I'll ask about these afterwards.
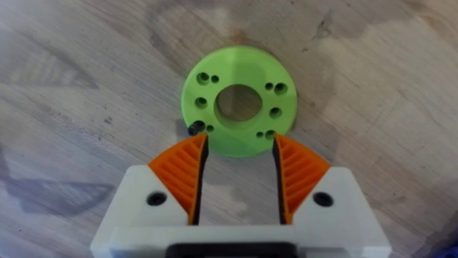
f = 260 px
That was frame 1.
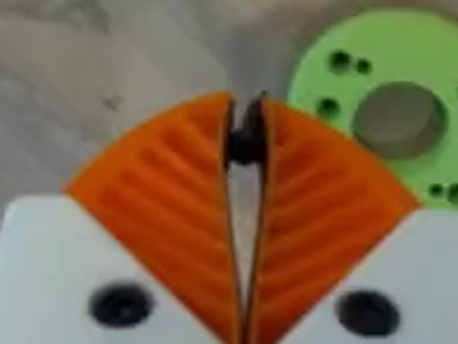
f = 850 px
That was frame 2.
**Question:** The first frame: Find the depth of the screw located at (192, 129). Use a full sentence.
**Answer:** Looking through the camera, the screw located at (192, 129) is about 20.5 cm away.

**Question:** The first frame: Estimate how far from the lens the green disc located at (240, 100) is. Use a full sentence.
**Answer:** From where the picture was taken, the green disc located at (240, 100) is about 21.1 cm away.

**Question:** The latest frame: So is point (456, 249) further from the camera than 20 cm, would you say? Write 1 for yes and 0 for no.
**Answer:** 0

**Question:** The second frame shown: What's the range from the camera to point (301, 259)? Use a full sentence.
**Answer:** Point (301, 259) has a depth from the camera of 13.3 cm.

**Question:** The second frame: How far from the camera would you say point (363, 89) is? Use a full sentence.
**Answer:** The z-distance from the camera to point (363, 89) is 32.5 cm.

